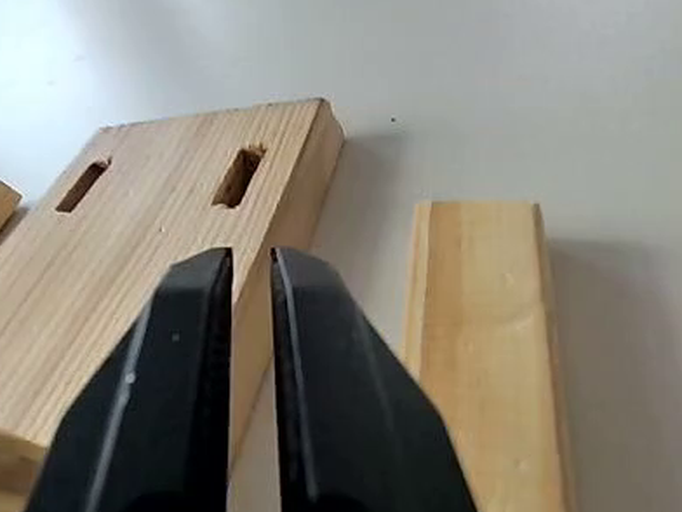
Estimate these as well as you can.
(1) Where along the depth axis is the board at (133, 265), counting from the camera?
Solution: Somewhere near 17.5 cm.
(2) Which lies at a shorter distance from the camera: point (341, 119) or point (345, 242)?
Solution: Pretty sure it's point (345, 242).
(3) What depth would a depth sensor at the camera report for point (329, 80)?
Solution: 26.6 cm.
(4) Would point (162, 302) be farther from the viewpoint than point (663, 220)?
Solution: no
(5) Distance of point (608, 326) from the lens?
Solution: It's 14.6 cm away.
